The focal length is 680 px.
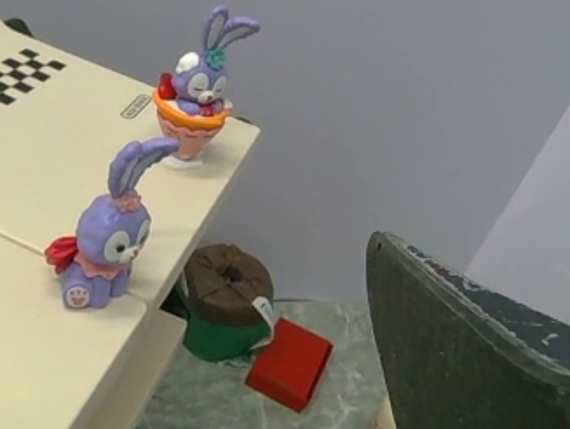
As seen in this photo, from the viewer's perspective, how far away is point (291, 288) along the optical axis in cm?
108.3

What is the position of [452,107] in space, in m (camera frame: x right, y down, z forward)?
(0.226, -0.148, 0.958)

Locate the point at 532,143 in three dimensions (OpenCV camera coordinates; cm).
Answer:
(35.9, -10.5, 104.5)

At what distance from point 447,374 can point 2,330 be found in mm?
236

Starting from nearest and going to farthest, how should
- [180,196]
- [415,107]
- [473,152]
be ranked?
[180,196] → [415,107] → [473,152]

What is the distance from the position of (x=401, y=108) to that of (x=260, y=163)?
0.668 feet

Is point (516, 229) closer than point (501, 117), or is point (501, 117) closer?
point (501, 117)

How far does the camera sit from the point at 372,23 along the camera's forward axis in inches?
33.27

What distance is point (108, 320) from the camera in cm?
31.4

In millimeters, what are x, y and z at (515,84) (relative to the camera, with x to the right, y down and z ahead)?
(311, -179, 965)

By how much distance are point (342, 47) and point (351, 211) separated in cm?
26.5

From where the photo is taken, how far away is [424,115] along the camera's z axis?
0.953m

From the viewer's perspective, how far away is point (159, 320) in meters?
0.614

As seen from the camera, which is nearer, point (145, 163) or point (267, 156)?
point (145, 163)

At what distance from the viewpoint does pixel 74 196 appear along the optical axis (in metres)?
0.382

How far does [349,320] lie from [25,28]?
2.345 ft

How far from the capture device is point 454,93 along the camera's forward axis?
945mm

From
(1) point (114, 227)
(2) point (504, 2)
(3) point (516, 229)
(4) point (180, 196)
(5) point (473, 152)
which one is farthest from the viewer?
(3) point (516, 229)

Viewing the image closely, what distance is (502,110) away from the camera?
988 millimetres

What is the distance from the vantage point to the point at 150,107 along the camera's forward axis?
50.3 cm

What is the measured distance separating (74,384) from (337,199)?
2.434 feet

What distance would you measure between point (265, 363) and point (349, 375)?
14.5 centimetres
